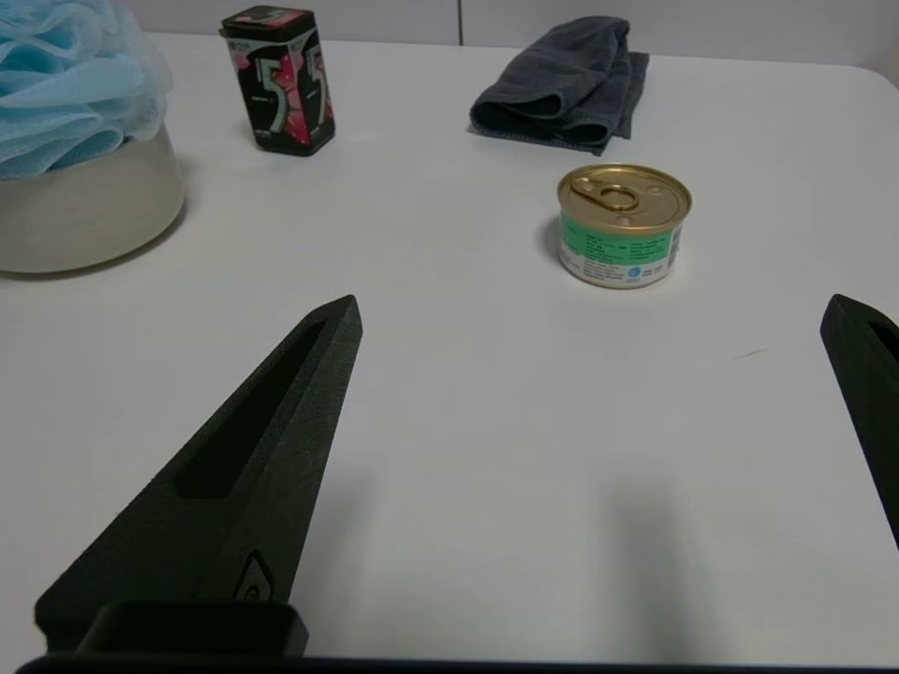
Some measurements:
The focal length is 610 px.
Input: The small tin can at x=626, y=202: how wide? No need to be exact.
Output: 6 cm
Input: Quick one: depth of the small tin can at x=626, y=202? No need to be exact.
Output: 31 cm
